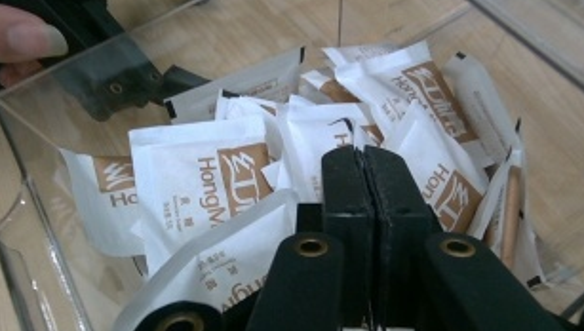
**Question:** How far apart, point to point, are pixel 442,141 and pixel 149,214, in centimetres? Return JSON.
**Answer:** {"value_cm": 11.2}

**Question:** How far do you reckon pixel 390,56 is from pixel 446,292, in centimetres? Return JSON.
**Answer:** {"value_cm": 14.9}

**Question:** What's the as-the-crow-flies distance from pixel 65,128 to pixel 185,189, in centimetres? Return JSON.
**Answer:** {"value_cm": 5.2}

